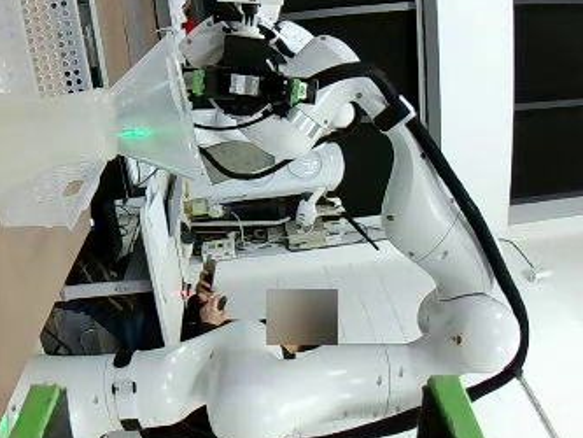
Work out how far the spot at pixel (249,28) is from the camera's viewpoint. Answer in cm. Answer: Looks like 69.5 cm.
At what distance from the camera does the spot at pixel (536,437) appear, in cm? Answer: Estimated at 312.7 cm.
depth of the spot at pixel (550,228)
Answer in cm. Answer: Somewhere near 498.9 cm.
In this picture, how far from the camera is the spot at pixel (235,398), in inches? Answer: 30.7 in from the camera.
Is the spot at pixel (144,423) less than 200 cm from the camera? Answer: Yes.
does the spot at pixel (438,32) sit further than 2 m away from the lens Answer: Yes.
